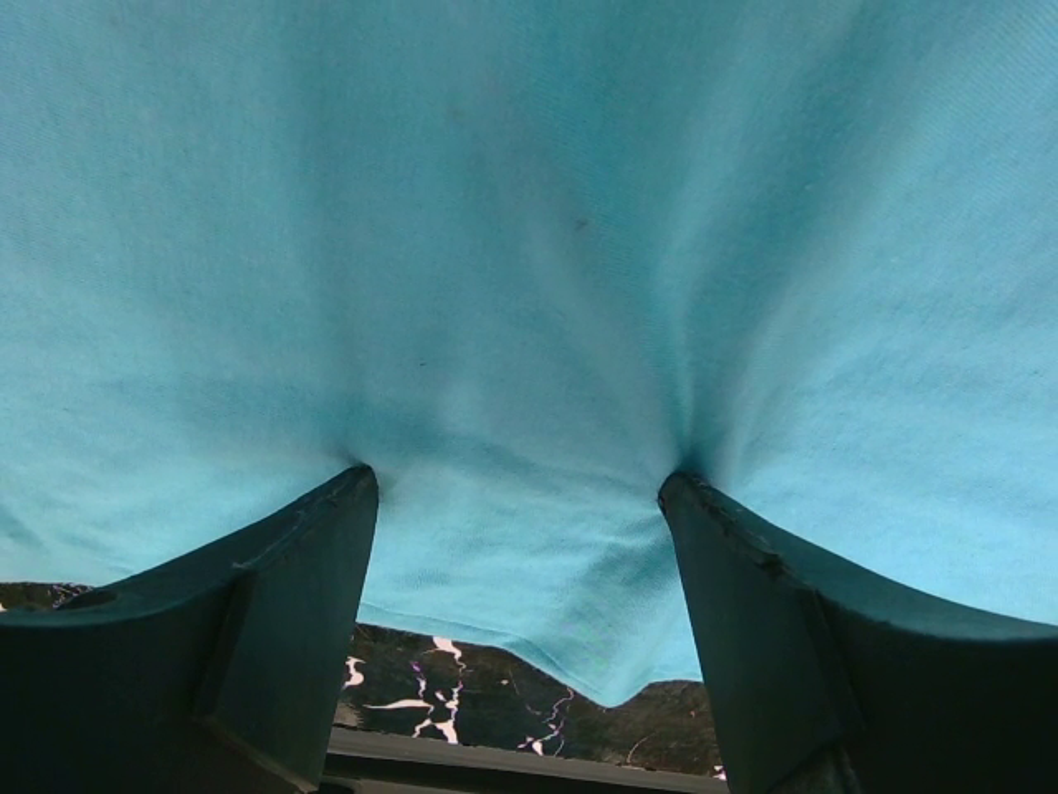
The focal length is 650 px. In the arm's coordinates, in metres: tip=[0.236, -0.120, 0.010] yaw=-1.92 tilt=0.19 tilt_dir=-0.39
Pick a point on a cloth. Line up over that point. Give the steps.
Cloth: pixel (531, 257)
Going straight down, the gripper lands at: (523, 486)
Error right in the picture: about 0.001 m
Error up in the picture: about 0.057 m
Picture right, in the arm's axes = (cos(yaw), sin(yaw)) = (cos(-1.92), sin(-1.92)) = (-0.342, -0.940)
Picture up, in the arm's axes = (-sin(yaw), cos(yaw)) = (0.940, -0.342)
Move = error right * picture right + error up * picture up = 0.001 * (-0.342, -0.940) + 0.057 * (0.940, -0.342) = (0.053, -0.020) m
Goal = tip + move = (0.236, -0.120) + (0.053, -0.020) = (0.289, -0.140) m
Distance to move = sqrt(0.053^2 + (-0.020)^2) = 0.057 m
Lined up before moving (within 0.02 m)? 0.057 >= 0.02, so no
